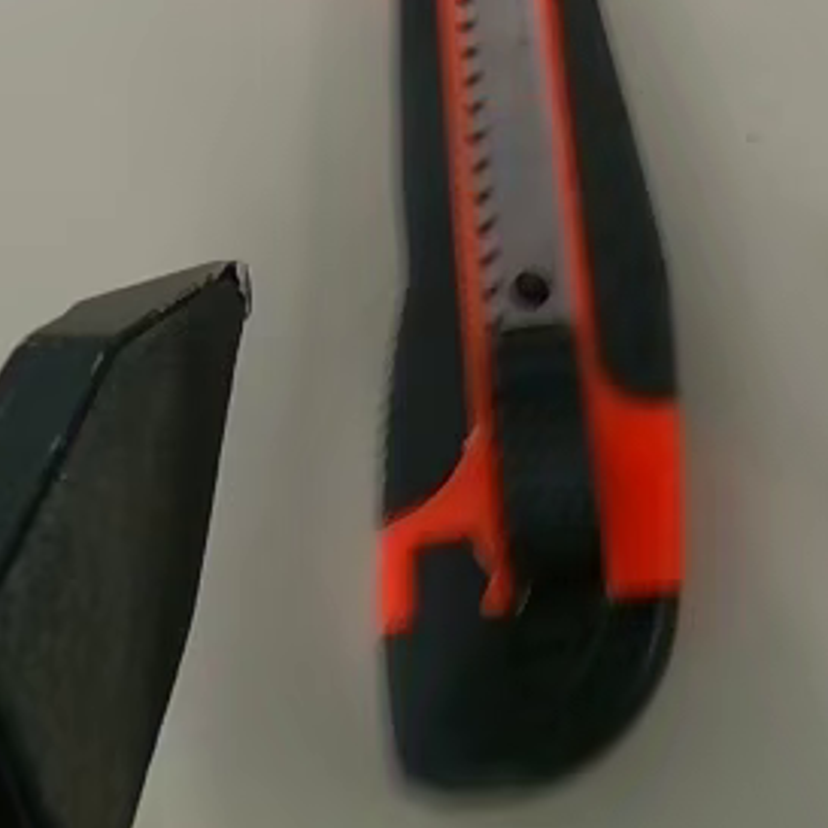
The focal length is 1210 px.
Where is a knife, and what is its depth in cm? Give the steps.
Position in the image: (523, 392)
Endpoints: (403, 283), (667, 290)
Apparent size = sqrt((667 - 403)**2 + (290 - 283)**2) = 264 px
Actual size ~ 3.3 cm
Distance = focal length * actual size / apparent size = 1210 * 3.3 / 264 = 15.1 cm
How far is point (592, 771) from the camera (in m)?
0.13
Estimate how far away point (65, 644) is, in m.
0.07
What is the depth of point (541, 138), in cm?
15.8
